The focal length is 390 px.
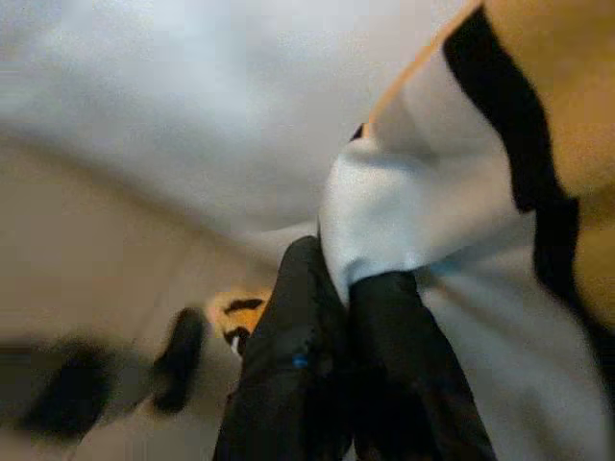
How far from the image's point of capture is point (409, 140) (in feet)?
0.22

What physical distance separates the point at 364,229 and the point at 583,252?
35 millimetres

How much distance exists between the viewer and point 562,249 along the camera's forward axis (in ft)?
0.21

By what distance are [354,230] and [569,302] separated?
0.04 m

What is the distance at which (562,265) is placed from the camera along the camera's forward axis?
6.7 centimetres

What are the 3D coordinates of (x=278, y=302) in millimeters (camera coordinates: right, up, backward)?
(-5, -13, -65)

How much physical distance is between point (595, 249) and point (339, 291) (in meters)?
0.04

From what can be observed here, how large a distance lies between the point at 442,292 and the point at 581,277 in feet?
0.10

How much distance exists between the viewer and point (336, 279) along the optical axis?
0.07 m

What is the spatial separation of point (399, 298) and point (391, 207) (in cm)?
1.7

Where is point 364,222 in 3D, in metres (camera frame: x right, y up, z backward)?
(0.010, 0.001, -0.072)

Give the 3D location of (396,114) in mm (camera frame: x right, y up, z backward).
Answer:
(15, 19, -67)

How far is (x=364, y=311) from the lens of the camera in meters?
0.07

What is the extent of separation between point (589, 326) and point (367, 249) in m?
0.04

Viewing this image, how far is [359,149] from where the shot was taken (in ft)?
0.24

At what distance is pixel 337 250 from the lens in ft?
0.23

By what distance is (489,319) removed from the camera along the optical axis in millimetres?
85

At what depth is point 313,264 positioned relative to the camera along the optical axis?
70 mm
